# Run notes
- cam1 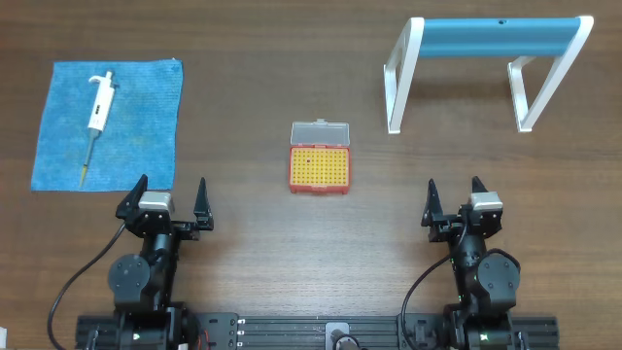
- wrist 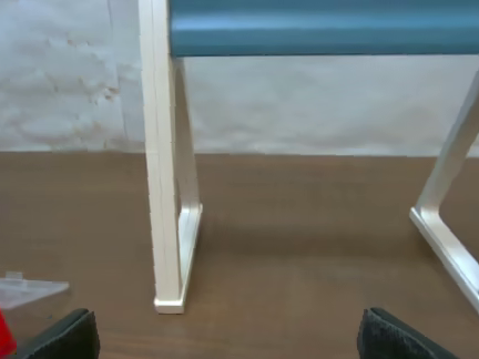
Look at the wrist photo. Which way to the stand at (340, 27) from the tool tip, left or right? Relative to the gripper, the stand at (340, 27) is on the right.
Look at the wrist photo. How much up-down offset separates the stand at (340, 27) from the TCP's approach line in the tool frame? The gripper's vertical error to the stand at (340, 27), expressed in its own frame, is 6.3 cm up.
